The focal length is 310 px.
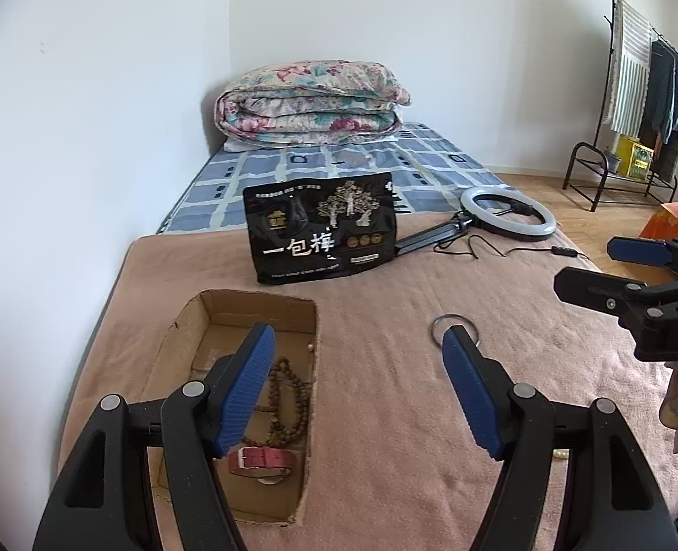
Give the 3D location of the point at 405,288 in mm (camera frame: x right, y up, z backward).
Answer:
(104, -22, -472)

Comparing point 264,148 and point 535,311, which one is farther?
point 264,148

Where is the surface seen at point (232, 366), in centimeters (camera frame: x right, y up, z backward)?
(-3.5, -3.0, -9.3)

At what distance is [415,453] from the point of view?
0.275 m

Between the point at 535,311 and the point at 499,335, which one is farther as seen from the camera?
the point at 535,311

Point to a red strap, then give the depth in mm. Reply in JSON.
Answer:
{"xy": [263, 459], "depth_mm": 217}

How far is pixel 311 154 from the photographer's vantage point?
1.001 metres

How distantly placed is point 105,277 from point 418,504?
580mm

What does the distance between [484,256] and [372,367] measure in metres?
0.326

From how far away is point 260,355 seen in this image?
4.24 inches

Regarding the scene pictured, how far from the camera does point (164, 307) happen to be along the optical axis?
1.405 ft

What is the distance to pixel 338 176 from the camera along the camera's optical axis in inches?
33.40

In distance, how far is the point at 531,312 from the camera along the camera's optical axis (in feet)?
1.365

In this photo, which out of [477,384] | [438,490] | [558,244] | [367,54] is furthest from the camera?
[367,54]

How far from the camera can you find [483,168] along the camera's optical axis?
962 mm

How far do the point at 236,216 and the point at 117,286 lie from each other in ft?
1.052

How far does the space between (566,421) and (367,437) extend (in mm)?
272

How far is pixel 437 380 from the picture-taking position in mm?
345
